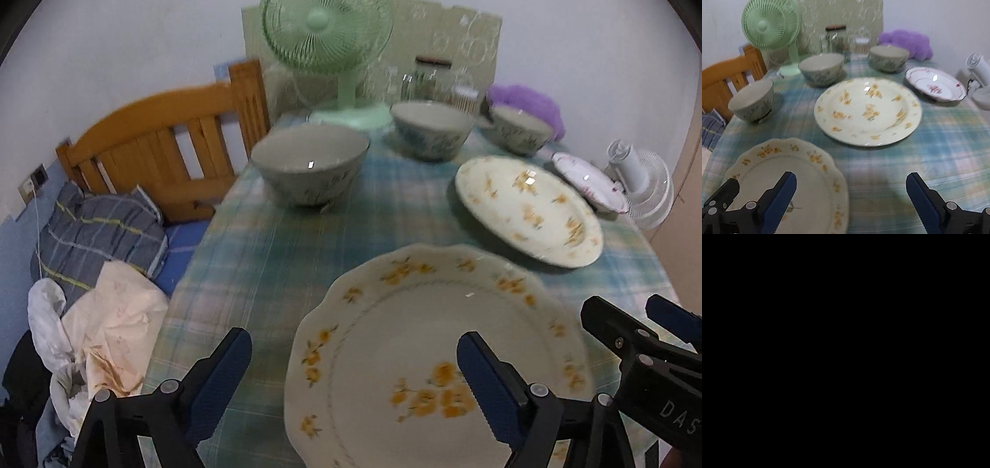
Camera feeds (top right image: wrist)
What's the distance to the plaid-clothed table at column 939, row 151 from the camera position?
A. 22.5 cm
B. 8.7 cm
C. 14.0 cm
A. 22.5 cm
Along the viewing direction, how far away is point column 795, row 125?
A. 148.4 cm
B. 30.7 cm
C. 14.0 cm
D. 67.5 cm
B. 30.7 cm
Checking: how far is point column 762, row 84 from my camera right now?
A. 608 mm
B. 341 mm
B. 341 mm
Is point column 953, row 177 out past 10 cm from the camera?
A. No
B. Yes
B. Yes
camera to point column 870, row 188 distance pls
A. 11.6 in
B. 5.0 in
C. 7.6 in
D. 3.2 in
C. 7.6 in
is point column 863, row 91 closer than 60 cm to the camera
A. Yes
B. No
A. Yes
